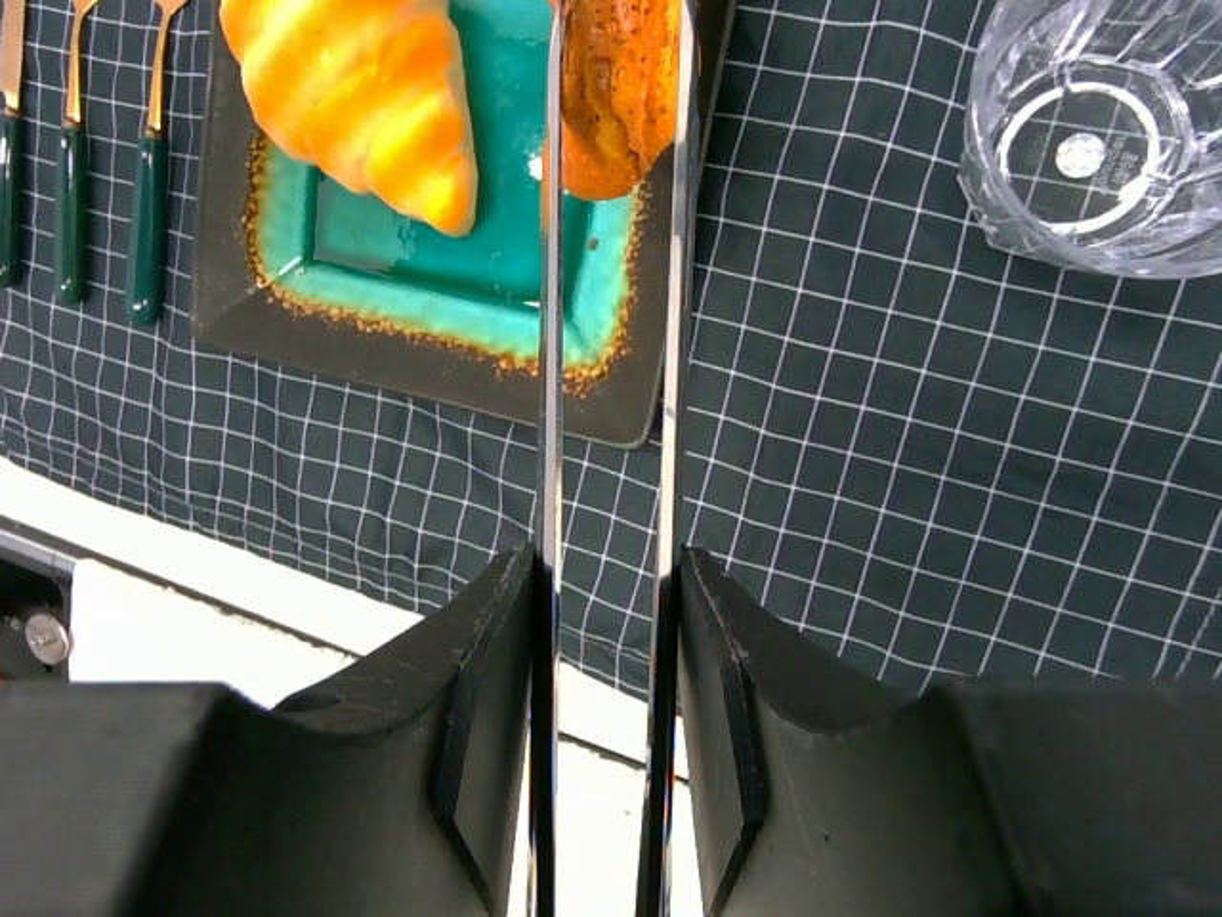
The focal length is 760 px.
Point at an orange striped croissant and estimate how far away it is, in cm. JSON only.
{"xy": [354, 85], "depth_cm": 24.8}
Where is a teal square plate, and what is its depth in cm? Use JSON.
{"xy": [316, 277], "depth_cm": 31.2}
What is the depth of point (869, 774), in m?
0.03
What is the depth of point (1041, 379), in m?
0.25
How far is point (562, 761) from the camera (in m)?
0.33
